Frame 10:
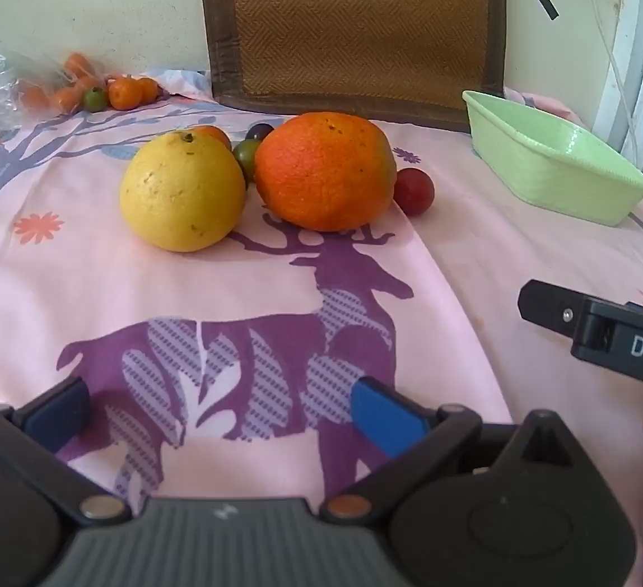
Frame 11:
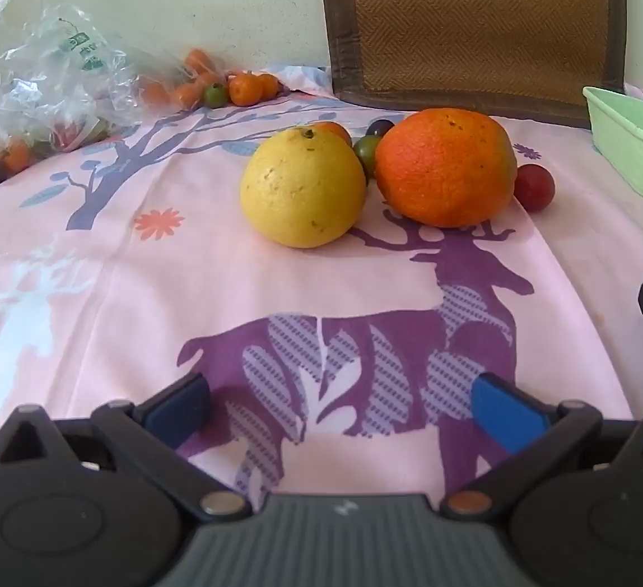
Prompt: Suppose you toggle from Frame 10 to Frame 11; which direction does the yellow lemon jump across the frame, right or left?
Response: Right

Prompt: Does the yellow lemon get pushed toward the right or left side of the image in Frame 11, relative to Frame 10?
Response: Right

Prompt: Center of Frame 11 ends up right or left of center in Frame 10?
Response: Left

